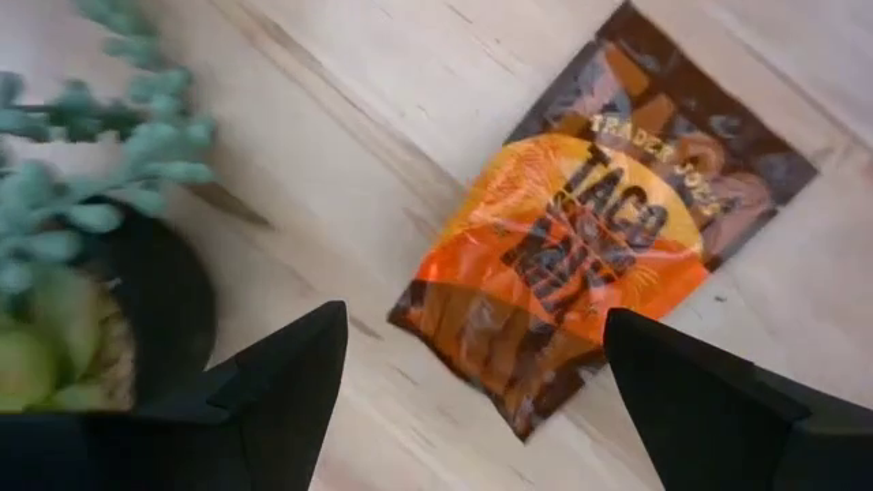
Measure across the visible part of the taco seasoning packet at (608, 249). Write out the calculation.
Physical size ≈ 7.6 cm
Endpoints: (499, 152), (673, 308)
Size in the image = √((673 - 499)² + (308 - 152)²) = 234 px
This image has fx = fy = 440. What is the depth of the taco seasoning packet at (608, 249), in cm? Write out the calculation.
Depth = focal length · physical size / size in the image = 440 · 7.6 / 234 = 14.3 cm
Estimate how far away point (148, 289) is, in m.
0.138
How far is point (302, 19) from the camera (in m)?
0.153
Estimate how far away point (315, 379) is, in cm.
8.4
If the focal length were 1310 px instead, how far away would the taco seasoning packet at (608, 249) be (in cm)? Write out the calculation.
Depth = focal length · physical size / size in the image = 1310 · 7.6 / 234 = 42.5 cm
